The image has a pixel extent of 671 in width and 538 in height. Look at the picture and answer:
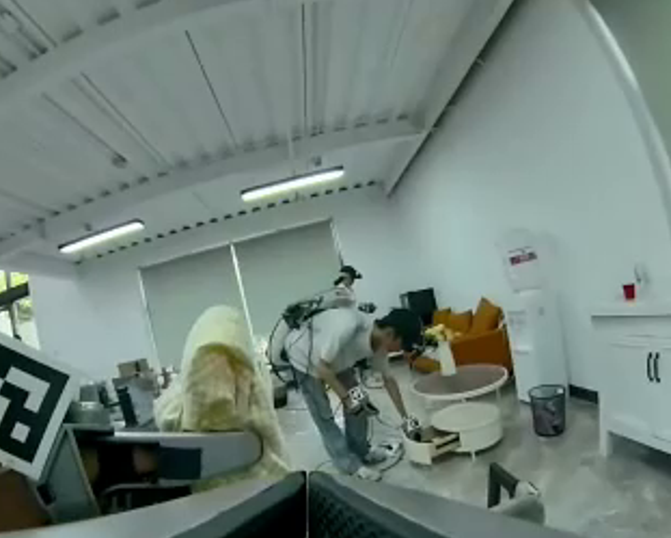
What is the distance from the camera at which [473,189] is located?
3.056 m

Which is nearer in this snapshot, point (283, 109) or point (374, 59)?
point (374, 59)

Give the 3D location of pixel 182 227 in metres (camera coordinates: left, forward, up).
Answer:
(2.176, 4.412, 0.630)

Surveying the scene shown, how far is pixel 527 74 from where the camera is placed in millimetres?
2005

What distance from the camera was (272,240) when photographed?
4586 millimetres

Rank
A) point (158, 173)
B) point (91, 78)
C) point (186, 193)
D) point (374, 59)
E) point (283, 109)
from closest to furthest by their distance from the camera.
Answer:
point (91, 78) → point (374, 59) → point (283, 109) → point (158, 173) → point (186, 193)

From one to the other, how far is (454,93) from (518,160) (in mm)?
1045

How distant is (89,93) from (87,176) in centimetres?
120.8

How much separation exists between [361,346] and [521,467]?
111.1 centimetres

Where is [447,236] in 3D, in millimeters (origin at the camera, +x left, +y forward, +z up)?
(-1311, 3771, 395)

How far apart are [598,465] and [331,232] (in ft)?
13.184

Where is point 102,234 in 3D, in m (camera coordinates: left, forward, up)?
(2.657, 3.265, 0.471)

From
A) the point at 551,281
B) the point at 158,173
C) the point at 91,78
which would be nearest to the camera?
the point at 91,78

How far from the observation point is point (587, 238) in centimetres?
183.4

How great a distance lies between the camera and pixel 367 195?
4.817 meters

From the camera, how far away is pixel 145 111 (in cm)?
225.9

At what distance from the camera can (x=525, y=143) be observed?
87.95 inches

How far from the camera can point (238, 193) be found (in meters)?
4.157

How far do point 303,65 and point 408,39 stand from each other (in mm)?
837

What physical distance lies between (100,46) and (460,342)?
3.288m

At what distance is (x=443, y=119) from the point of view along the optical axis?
3.265 metres

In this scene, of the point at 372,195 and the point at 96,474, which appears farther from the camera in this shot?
the point at 372,195

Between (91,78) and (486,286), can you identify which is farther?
(486,286)
